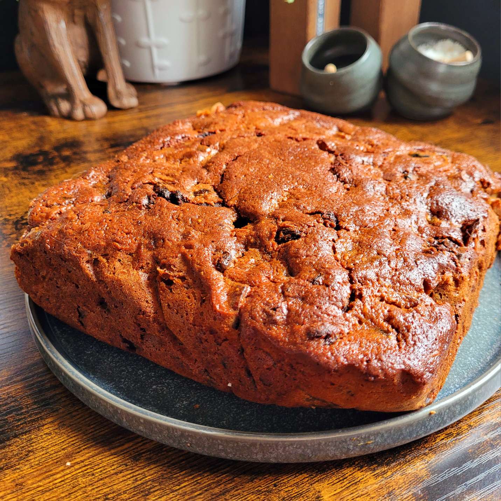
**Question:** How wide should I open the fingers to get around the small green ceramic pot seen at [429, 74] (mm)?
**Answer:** approximately 79 millimeters

